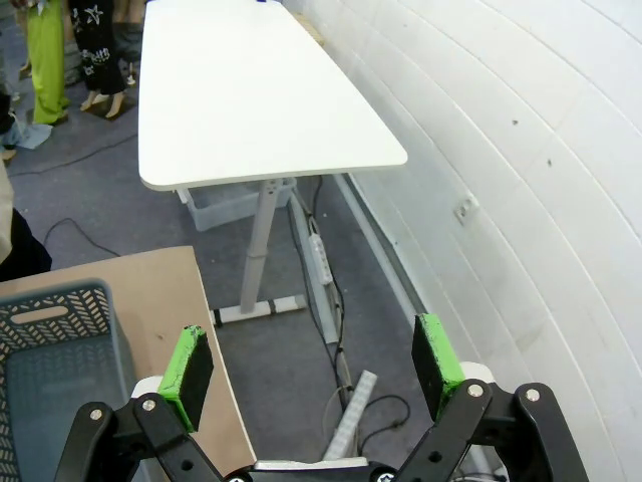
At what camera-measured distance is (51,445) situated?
325mm

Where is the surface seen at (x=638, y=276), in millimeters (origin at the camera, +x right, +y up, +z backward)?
(829, -68, -702)

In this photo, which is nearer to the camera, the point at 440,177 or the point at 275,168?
the point at 275,168

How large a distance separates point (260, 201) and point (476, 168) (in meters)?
0.78

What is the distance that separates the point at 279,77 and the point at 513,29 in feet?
2.48

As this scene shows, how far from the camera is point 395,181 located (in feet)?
5.47

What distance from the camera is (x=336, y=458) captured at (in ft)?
3.85

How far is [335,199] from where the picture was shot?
6.481 feet

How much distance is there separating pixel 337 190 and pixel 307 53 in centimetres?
101.1

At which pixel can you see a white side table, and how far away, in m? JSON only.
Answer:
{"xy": [242, 90], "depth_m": 0.854}

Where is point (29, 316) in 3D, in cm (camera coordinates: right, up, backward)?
(-36.4, -8.3, -35.0)

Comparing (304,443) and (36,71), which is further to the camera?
(36,71)

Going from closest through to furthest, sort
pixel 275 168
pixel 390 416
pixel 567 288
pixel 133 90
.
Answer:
1. pixel 275 168
2. pixel 567 288
3. pixel 390 416
4. pixel 133 90

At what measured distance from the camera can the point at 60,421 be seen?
347mm

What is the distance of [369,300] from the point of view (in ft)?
5.42

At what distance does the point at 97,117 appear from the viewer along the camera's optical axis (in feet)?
6.47

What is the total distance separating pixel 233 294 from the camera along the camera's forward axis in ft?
4.97

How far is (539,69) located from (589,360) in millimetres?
885
